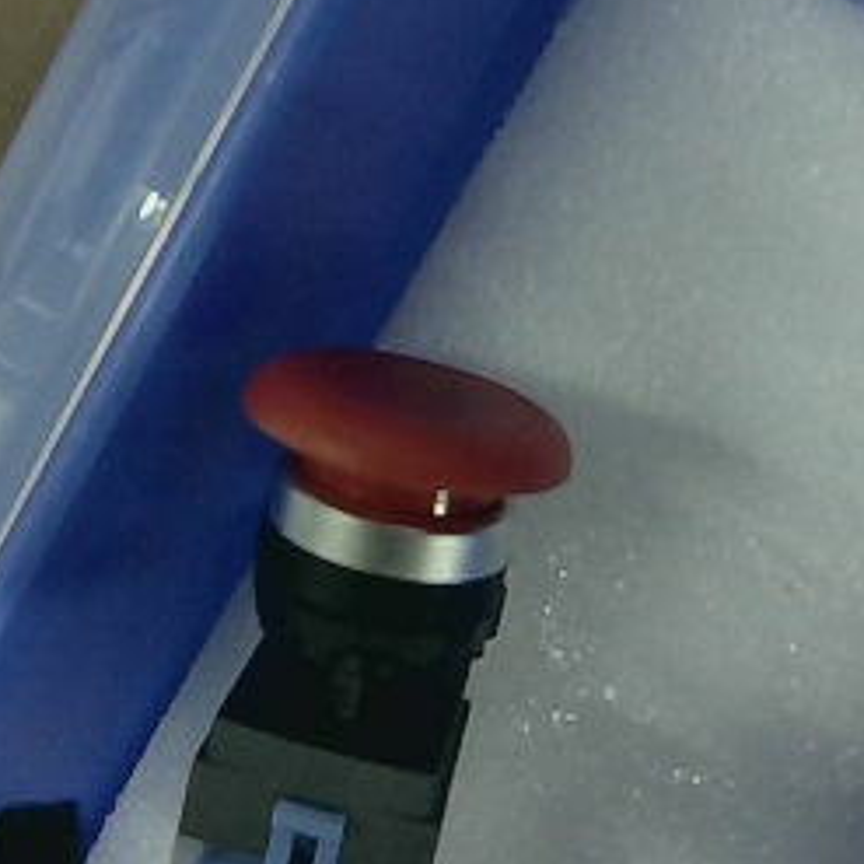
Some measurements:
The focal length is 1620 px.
Q1. Tell me the actual length of the red-capped button at (407, 442).
A1. About 37 mm.

